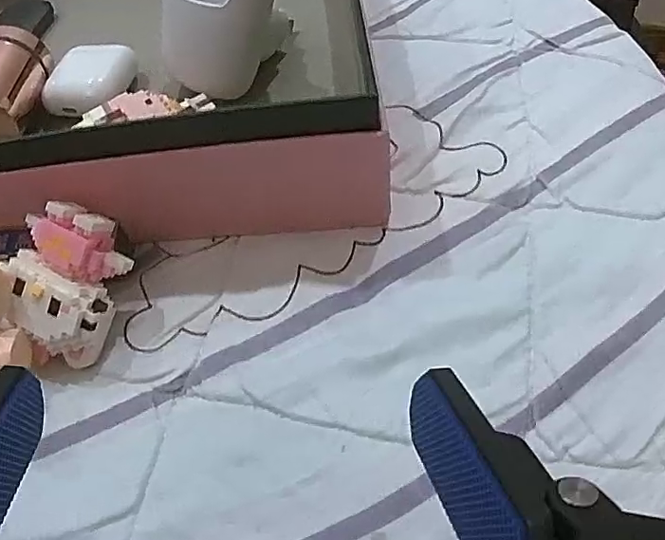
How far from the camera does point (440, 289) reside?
0.649 ft

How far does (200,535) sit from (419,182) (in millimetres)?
148

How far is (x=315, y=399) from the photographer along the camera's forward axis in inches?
7.06

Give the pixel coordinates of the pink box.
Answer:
(91, 192)

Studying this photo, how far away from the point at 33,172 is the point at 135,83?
0.103 meters

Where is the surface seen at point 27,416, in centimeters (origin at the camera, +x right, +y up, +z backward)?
(-5.8, -3.0, -10.0)

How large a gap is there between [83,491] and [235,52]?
0.178 meters

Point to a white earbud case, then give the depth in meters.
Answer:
(88, 79), 0.244 meters

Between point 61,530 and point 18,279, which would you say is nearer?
point 61,530

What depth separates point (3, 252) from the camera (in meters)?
0.200

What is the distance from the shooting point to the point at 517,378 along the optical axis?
178mm

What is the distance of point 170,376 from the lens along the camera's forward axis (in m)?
0.187

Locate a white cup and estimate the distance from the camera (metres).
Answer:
(216, 30), 0.221 metres

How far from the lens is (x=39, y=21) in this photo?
300 millimetres

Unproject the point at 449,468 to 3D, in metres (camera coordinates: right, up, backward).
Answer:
(0.022, -0.036, -0.101)

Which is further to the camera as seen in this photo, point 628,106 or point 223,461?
point 628,106

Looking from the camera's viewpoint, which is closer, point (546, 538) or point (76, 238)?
point (546, 538)

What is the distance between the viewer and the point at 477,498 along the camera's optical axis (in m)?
0.089

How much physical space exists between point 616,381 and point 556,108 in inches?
4.91

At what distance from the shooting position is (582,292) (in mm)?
192
